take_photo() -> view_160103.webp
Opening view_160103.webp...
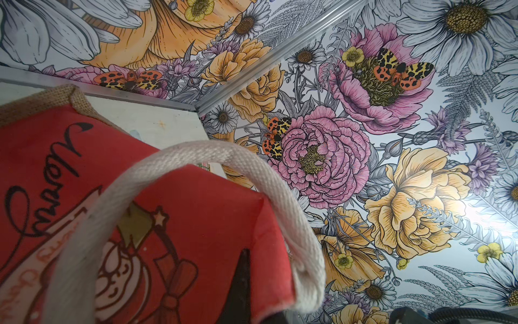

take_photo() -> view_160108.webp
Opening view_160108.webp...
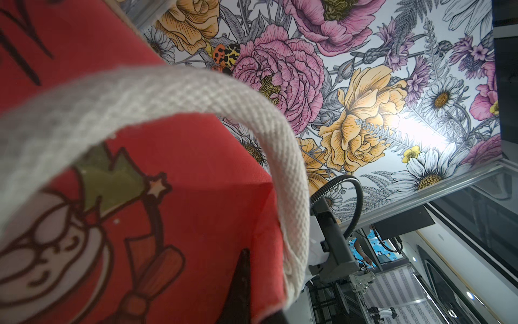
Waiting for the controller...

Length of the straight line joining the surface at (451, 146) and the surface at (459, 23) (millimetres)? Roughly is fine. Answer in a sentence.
The surface at (459, 23) lies at a distance from the surface at (451, 146) of about 389 millimetres.
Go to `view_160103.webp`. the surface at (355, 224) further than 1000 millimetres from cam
No
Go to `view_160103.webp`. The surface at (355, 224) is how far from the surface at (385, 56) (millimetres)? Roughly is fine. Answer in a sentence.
The real-world distance between the surface at (385, 56) and the surface at (355, 224) is approximately 540 millimetres.
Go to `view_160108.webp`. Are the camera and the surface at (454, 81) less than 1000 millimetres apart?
Yes
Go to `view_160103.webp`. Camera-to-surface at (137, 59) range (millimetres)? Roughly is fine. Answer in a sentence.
The photo places the surface at (137, 59) at a depth of 375 millimetres.
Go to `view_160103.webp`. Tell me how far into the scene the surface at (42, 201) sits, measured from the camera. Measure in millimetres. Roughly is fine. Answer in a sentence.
In camera coordinates, the surface at (42, 201) has a depth of 100 millimetres.
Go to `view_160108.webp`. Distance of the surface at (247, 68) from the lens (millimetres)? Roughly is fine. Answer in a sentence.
The distance between the lens and the surface at (247, 68) is 594 millimetres.
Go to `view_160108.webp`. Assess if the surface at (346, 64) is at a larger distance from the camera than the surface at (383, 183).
No
